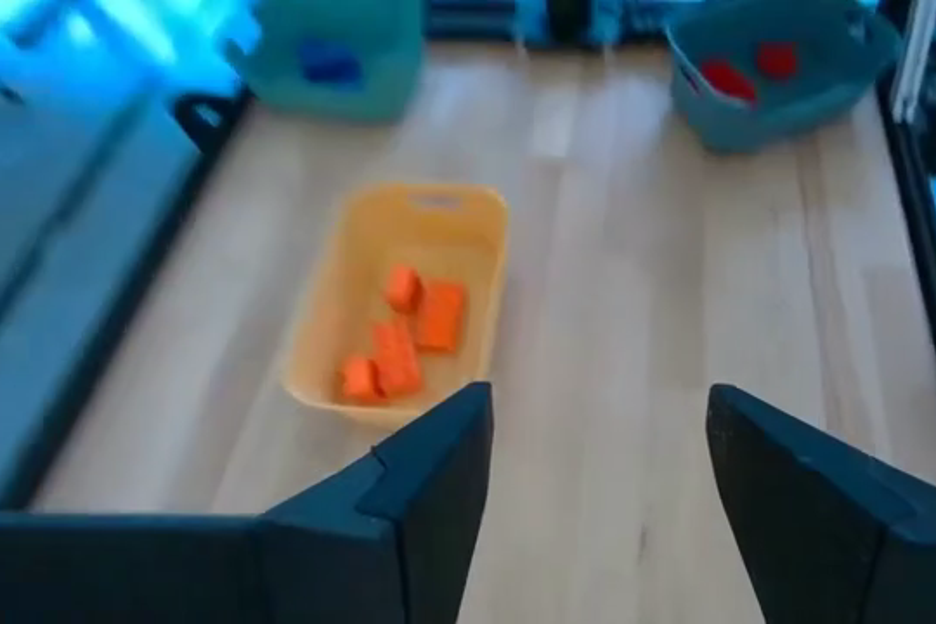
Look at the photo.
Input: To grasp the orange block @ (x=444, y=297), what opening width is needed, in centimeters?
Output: approximately 3.8cm
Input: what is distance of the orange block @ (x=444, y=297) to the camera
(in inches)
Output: approximately 19.4in
